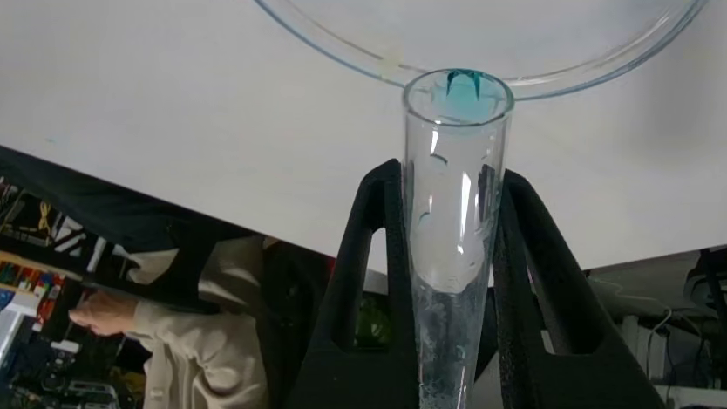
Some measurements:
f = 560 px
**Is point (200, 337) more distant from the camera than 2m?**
nope

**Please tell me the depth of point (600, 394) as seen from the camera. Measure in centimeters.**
7.3

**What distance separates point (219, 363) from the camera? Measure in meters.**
1.051

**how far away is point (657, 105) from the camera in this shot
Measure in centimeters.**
18.1

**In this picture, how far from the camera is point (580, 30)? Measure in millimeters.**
160

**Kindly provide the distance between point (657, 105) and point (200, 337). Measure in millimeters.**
999

